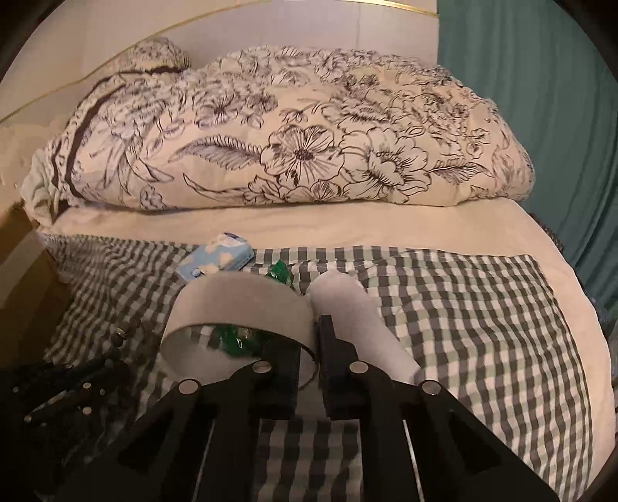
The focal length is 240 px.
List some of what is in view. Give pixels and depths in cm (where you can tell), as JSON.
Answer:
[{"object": "white tape ring", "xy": [240, 309]}, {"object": "white roll", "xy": [359, 328], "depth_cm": 15.0}]

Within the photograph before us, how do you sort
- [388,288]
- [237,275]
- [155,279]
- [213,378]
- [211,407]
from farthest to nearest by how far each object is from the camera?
[155,279], [388,288], [213,378], [237,275], [211,407]

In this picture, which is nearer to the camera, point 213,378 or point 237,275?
point 237,275

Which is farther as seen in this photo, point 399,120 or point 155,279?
point 399,120

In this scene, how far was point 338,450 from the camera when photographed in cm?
11.5

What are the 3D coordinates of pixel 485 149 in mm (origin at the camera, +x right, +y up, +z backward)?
(307, 191, -296)

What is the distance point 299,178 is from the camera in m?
0.286

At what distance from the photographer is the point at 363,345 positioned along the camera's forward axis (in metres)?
0.144

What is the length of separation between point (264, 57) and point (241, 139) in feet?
1.042

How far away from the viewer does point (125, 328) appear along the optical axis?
176 millimetres

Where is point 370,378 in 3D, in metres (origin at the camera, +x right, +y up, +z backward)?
(0.021, -0.039, -0.070)

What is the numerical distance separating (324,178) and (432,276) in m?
0.174

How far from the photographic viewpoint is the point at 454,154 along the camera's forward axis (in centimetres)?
29.0

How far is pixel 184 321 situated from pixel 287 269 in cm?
12.1

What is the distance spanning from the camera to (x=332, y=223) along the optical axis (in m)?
0.296

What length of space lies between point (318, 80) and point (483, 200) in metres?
0.397

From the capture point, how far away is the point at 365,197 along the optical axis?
0.316 meters

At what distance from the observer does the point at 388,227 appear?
11.19 inches
